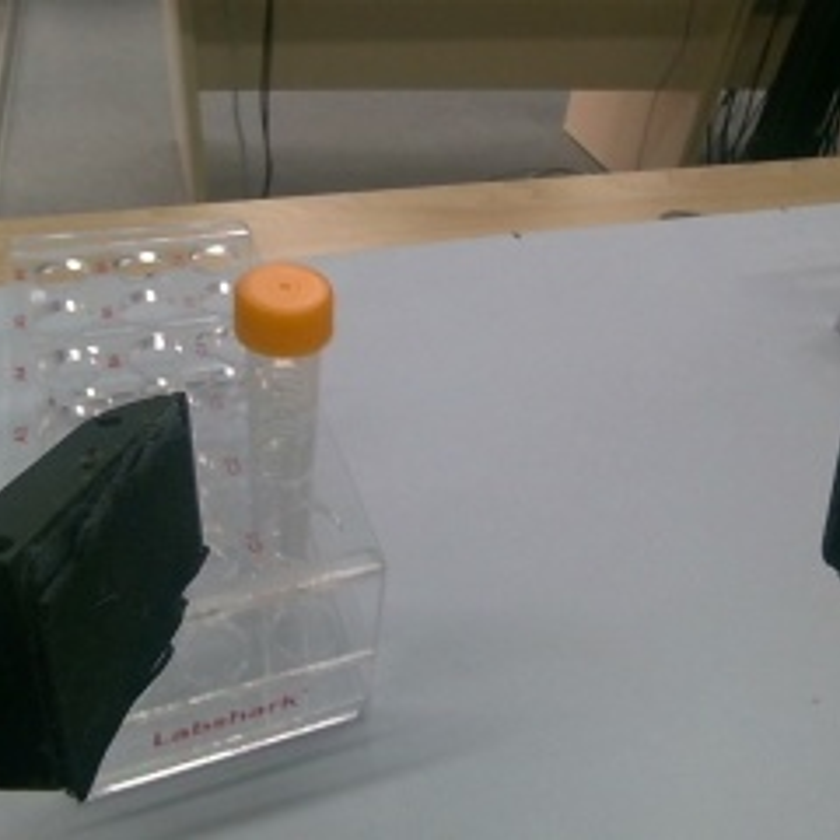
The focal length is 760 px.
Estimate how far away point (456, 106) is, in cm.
232.4
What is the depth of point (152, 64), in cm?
233.1
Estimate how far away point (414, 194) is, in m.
0.494
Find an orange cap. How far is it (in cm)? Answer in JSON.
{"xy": [281, 292], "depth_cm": 15.8}
